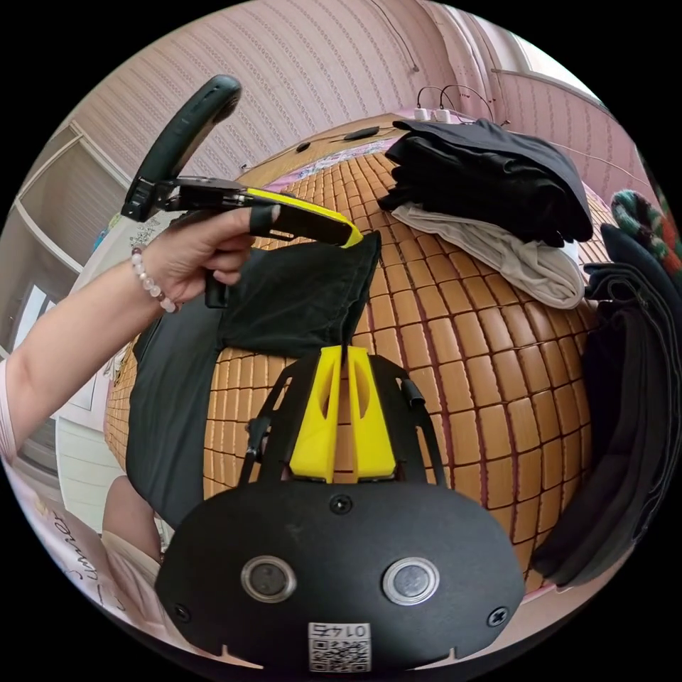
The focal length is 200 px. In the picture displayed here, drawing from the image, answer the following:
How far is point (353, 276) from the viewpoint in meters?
0.188

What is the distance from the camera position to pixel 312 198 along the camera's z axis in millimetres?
318

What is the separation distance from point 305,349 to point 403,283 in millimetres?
107

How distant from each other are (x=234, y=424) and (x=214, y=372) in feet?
0.263

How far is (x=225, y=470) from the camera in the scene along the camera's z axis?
0.532ft

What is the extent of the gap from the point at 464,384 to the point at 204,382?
10.82 inches

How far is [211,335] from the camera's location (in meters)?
0.249

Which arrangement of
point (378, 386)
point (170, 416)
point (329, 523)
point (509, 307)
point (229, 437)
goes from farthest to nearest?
point (170, 416)
point (229, 437)
point (509, 307)
point (378, 386)
point (329, 523)

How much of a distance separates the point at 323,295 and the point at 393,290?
0.069 m

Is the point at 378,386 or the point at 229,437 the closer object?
the point at 378,386

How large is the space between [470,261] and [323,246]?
0.168 metres

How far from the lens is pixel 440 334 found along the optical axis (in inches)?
5.49

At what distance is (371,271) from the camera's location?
184mm

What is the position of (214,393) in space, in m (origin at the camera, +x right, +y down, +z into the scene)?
(-0.153, 0.054, 0.206)

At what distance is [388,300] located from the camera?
168 mm

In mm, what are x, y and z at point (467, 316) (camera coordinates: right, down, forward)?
(97, -24, 135)

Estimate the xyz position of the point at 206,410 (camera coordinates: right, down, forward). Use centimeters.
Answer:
(-16.4, 7.5, 20.0)

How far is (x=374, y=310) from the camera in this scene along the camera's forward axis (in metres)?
0.170

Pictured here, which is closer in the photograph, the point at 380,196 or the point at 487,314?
the point at 487,314

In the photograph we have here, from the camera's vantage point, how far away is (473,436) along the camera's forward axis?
0.105 metres

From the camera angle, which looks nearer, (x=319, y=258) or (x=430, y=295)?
(x=430, y=295)

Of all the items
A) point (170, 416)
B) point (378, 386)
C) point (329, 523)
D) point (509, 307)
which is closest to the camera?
point (329, 523)

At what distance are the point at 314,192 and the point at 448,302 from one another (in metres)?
0.357
